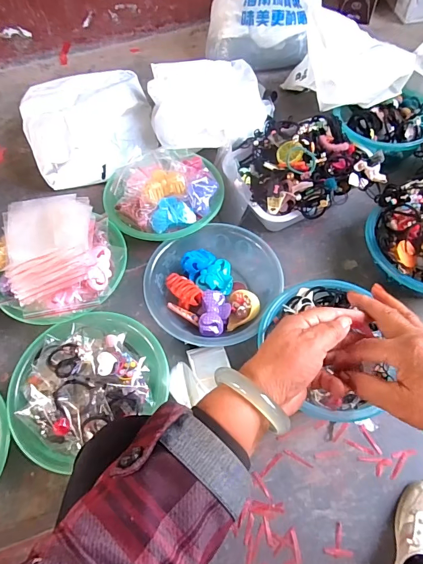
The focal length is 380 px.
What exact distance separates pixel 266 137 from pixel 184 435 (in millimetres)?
634

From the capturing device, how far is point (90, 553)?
0.798 feet

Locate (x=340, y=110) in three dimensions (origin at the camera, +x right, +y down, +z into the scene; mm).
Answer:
(301, -401, 882)

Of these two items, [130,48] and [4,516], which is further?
[130,48]

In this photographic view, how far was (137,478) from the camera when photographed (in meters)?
0.27

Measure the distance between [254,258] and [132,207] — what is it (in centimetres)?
25.6

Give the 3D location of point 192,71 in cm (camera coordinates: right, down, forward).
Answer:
(-4.5, -49.0, 88.1)

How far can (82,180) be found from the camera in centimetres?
86.2

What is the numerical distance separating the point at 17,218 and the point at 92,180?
0.23 meters

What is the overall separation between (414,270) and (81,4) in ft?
3.69

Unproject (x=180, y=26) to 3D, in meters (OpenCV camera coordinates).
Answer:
(-0.101, -0.816, 1.210)

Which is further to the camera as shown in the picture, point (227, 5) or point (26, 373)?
point (227, 5)

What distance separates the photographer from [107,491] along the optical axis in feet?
0.91

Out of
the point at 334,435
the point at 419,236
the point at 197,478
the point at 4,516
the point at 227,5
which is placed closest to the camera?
the point at 197,478

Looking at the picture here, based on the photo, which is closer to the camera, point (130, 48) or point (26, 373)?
point (26, 373)

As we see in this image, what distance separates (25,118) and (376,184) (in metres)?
0.78

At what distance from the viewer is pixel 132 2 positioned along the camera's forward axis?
1.11 meters

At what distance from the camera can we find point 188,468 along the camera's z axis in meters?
0.27

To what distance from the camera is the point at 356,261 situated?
2.472 ft

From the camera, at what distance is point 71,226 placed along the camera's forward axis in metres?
0.65

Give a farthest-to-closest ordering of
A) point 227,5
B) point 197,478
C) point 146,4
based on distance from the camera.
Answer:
point 146,4, point 227,5, point 197,478

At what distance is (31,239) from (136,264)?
7.82 inches

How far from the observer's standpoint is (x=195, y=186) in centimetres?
72.3
